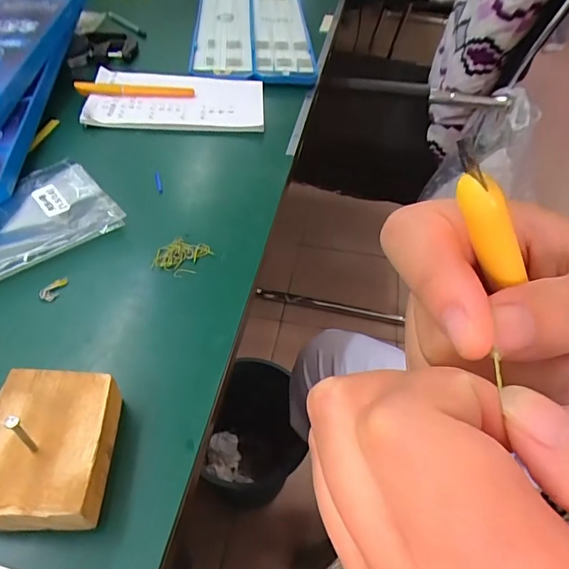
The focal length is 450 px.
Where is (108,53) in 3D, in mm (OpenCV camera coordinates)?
(-243, -320, 624)

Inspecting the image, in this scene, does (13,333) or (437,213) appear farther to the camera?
(13,333)

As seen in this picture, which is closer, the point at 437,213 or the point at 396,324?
the point at 437,213

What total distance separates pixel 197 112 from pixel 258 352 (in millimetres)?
709

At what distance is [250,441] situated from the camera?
933 millimetres

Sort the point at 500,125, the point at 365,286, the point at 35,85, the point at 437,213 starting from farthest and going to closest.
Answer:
the point at 365,286 → the point at 500,125 → the point at 35,85 → the point at 437,213

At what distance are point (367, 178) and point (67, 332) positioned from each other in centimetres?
61.4

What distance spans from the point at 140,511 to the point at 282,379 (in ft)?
1.835

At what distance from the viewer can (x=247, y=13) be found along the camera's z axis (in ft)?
2.643

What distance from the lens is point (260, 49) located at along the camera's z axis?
0.645 m

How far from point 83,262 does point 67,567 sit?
23.3 centimetres

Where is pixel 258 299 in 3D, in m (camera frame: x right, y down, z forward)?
(-0.067, 0.040, 1.168)

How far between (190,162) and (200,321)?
0.695 feet

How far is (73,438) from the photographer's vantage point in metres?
0.261

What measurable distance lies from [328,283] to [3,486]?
1.131 metres

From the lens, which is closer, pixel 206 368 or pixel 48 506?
pixel 48 506

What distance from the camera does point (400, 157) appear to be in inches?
30.83

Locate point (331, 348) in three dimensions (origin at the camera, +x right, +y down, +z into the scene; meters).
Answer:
(0.058, 0.078, 0.553)

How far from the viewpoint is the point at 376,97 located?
2.400ft

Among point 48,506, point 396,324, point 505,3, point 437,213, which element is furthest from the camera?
point 396,324

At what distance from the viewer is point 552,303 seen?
11.1 cm

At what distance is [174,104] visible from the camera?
0.552 m

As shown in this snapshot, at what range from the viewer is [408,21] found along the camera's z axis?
1.193 meters
